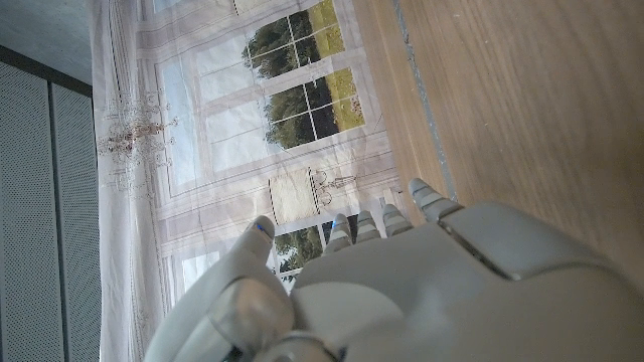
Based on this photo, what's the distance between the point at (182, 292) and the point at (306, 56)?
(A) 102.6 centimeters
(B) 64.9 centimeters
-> (B) 64.9 centimeters
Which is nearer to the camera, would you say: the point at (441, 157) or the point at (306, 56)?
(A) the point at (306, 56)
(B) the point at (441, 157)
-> (B) the point at (441, 157)
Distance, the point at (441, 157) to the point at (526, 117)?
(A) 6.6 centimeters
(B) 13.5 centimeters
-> (B) 13.5 centimeters
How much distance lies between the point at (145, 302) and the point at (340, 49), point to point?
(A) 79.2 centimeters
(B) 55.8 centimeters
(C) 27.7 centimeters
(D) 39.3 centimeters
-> (A) 79.2 centimeters
